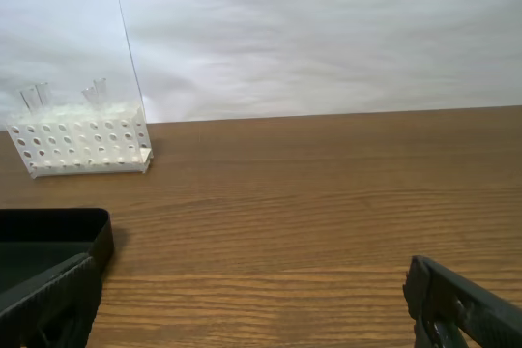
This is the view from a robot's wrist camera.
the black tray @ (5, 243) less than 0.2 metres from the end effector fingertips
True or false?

False.

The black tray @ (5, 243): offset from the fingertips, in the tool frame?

Left 0.282 metres / down 0.159 metres / forward 0.198 metres.

